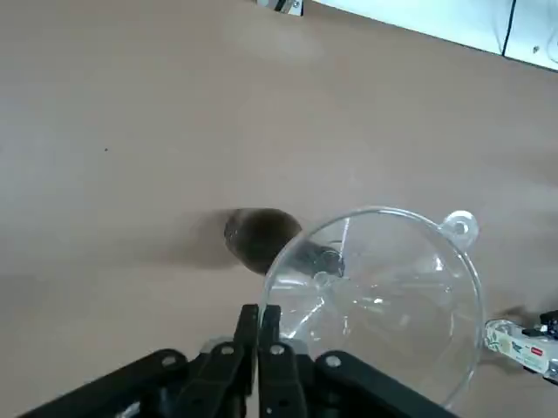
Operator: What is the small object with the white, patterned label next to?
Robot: It is next to the right side of the round transparent object.
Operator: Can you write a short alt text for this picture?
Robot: A black robot gripper at the rim of a clear funnel, with a dark bottle behind it on a plain beige surface.
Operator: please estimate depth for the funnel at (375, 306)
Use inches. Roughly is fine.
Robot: 7 inches.
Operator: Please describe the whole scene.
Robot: A black gripper reaches in from the bottom of the view and meets the rim of a clear funnel. A dark, rounded bottle is partly behind the funnel, and a small item with a printed label sits at the right edge. The surface is plain and beige, with bright white panels at the top right.
